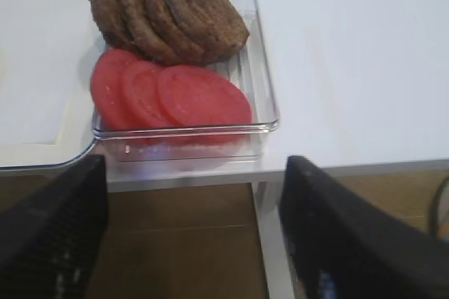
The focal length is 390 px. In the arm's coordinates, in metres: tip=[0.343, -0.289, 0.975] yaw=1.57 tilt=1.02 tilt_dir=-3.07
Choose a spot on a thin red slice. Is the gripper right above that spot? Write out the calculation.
Thin red slice: at (113, 62)
Going straight down, the gripper lands at: (220, 292)
Error right in the picture ≈ -0.074 m
Error up in the picture ≈ 0.151 m
Picture right, in the arm's axes = (cos(yaw), sin(yaw)) = (cos(1.57), sin(1.57)) = (0.001, 1.000)
Picture up, in the arm's axes = (-sin(yaw), cos(yaw)) = (-1.000, 0.001)
Move = error right · picture right + error up · picture up = -0.074 · (0.001, 1.000) + 0.151 · (-1.000, 0.001) = (-0.151, -0.074) m
Target = tip + move = (0.343, -0.289) + (-0.151, -0.074) = (0.192, -0.363) m
Length of the move = √((-0.151)² + (-0.074)²) = 0.168 m
Lined up (within 0.02 m)? 0.168 ≥ 0.02, so no
